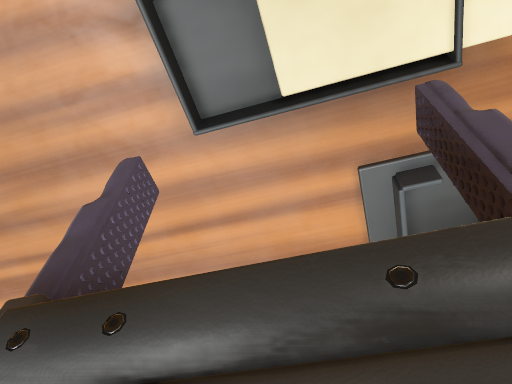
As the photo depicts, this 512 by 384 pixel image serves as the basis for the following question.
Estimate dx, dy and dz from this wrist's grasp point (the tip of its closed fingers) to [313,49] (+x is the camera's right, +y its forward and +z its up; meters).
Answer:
(0.028, 0.077, 0.068)

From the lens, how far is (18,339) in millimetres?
70

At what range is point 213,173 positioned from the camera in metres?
0.312

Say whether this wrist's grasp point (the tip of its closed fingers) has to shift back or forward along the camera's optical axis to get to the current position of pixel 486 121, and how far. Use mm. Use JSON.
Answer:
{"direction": "back", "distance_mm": 48}

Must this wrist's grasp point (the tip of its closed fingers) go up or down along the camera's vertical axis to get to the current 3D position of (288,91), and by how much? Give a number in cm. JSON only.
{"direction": "up", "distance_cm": 4.7}

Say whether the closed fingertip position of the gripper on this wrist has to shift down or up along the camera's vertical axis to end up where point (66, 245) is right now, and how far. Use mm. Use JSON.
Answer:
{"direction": "down", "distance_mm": 37}

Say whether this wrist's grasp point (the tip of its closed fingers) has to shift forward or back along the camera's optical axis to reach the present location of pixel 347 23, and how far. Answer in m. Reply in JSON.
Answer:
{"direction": "forward", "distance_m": 0.068}

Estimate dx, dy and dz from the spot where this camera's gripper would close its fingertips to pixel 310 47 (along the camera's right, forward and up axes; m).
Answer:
(0.026, 0.076, 0.069)

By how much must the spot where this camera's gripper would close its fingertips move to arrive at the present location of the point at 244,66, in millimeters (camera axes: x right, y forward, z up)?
(-15, 98, 65)

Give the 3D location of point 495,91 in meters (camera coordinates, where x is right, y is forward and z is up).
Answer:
(0.171, 0.263, 0.072)

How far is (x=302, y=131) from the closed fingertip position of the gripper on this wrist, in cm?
14.1

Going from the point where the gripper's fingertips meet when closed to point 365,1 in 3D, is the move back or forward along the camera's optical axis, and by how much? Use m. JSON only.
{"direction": "forward", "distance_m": 0.060}

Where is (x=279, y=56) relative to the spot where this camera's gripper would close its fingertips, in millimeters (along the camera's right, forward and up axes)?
(7, 80, 65)

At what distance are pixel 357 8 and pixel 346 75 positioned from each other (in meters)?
0.039

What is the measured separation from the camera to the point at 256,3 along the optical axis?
0.226 m

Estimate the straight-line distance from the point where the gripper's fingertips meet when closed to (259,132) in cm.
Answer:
13.9

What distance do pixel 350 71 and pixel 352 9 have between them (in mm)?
36

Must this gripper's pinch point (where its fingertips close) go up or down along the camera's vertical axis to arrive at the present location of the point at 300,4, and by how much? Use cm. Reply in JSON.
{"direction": "up", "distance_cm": 8.9}

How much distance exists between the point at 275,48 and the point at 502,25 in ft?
0.439

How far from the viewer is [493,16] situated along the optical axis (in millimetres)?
215
